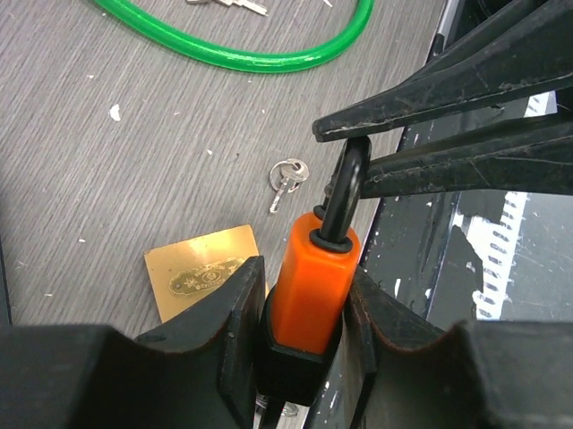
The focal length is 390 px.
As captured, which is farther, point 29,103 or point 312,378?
point 29,103

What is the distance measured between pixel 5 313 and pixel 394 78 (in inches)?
11.93

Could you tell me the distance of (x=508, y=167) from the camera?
0.253 feet

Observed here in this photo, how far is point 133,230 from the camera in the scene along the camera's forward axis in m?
0.242

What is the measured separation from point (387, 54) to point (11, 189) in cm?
28.2

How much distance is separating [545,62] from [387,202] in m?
0.227

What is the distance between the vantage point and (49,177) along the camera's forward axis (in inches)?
9.23

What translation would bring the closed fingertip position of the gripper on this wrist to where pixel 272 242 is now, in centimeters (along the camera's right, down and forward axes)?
(-1.3, 0.0, 11.5)

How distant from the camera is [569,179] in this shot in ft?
0.235

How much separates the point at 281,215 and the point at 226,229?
3.9cm

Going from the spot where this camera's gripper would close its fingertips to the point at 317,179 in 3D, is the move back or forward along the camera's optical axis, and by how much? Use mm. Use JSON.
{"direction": "forward", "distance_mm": 131}

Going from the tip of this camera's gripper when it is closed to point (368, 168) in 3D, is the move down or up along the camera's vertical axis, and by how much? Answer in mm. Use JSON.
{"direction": "up", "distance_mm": 30}

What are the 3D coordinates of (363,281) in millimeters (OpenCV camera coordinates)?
(22, 19, 110)

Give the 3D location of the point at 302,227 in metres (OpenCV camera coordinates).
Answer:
(0.004, 0.003, 0.102)

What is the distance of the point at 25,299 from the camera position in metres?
0.221

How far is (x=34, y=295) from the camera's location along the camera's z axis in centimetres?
22.3

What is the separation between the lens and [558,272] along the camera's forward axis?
12.80 inches

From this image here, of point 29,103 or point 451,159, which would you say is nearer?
point 451,159

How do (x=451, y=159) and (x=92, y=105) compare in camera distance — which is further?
(x=92, y=105)

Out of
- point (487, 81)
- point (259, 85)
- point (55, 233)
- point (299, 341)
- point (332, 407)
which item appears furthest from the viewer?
point (259, 85)

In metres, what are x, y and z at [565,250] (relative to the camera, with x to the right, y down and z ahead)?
(0.250, 0.032, 0.331)

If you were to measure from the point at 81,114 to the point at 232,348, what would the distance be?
0.732 feet

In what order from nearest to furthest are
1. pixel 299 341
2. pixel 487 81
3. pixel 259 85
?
1. pixel 487 81
2. pixel 299 341
3. pixel 259 85

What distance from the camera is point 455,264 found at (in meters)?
0.298

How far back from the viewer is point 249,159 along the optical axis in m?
0.269

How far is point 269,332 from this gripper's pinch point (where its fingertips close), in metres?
0.048

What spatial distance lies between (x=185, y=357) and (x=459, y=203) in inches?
12.00
